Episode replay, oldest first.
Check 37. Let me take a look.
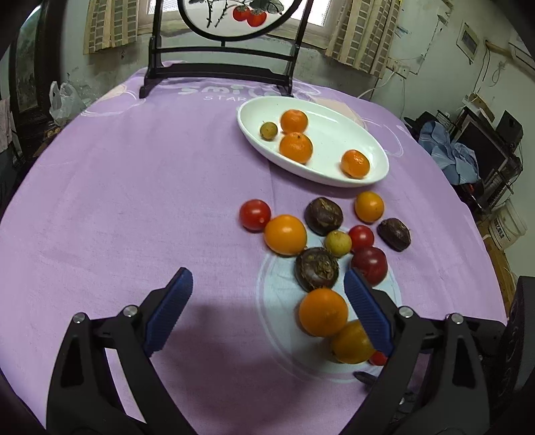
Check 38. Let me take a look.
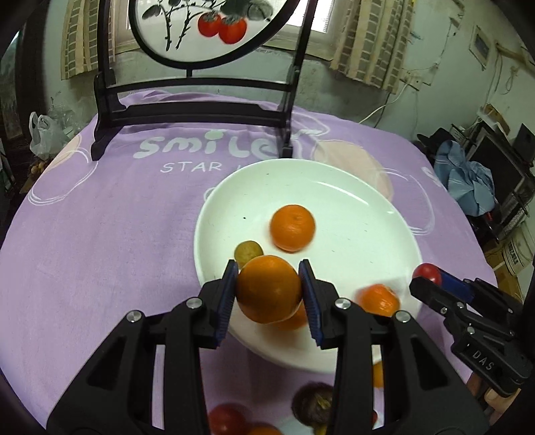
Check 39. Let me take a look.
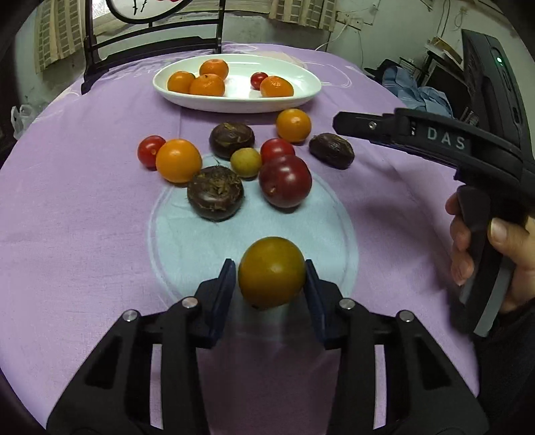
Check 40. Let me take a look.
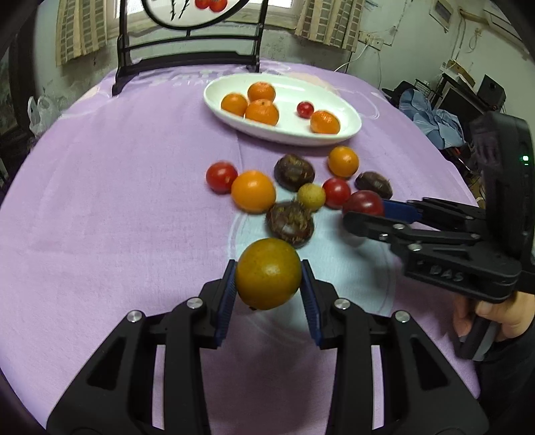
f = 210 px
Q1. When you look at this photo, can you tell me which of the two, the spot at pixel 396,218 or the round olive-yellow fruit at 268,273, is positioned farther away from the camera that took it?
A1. spot at pixel 396,218

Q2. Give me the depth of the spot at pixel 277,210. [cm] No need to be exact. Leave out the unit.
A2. 17

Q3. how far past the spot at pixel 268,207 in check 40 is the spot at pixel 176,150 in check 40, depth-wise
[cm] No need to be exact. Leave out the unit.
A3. 4

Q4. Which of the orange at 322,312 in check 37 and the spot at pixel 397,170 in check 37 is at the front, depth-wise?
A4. orange at 322,312 in check 37

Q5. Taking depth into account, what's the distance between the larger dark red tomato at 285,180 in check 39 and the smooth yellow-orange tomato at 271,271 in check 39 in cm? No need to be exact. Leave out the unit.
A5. 7

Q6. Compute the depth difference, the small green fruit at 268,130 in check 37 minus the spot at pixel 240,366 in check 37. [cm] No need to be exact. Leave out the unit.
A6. 16

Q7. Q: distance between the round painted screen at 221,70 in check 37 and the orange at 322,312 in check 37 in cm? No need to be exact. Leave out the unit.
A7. 52

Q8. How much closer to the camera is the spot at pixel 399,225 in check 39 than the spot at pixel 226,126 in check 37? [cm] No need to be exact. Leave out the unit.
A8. 13

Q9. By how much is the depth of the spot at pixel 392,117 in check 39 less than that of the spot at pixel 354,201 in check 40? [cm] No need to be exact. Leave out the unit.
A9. 6

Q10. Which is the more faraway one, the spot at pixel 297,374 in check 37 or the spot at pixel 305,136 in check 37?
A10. spot at pixel 305,136 in check 37

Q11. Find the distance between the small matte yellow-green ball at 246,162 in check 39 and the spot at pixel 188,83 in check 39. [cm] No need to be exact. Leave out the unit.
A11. 16

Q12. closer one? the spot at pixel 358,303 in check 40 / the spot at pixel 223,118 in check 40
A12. spot at pixel 358,303 in check 40

